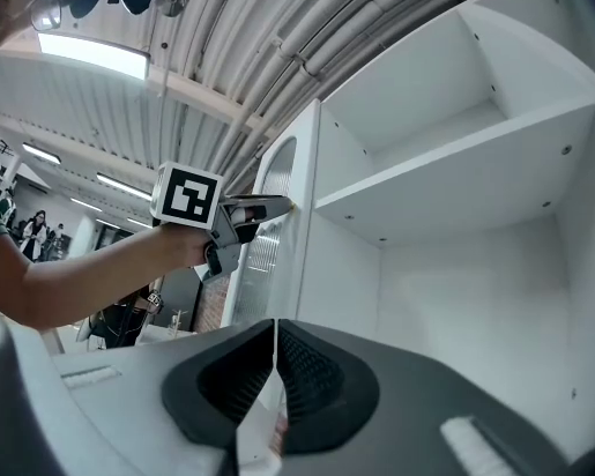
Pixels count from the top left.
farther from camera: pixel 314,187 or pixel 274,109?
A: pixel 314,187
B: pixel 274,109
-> B
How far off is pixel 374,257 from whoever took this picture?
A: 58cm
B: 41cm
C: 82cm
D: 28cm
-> B
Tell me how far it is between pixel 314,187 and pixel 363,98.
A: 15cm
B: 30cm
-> B
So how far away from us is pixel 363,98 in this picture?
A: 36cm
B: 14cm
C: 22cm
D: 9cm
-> A
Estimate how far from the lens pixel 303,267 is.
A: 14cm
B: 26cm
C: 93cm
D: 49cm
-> B
